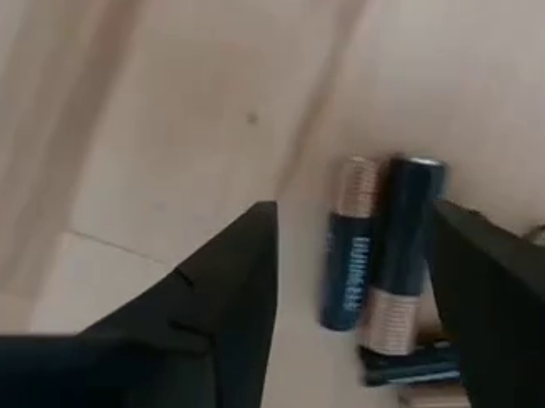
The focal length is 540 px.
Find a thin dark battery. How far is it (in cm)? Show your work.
Position in the image: (350, 233)
Edge pixels: (338, 330), (359, 157)
Size in pixels = sqrt((359 - 338)^2 + (330 - 157)^2) = 174 px
Actual size: about 4.4 cm
Distance from the camera = focal length * actual size / size in pixels = 540 * 4.4 / 174 = 13.7 cm
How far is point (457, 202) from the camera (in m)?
0.138
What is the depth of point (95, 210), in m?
0.131
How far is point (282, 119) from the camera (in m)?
0.131
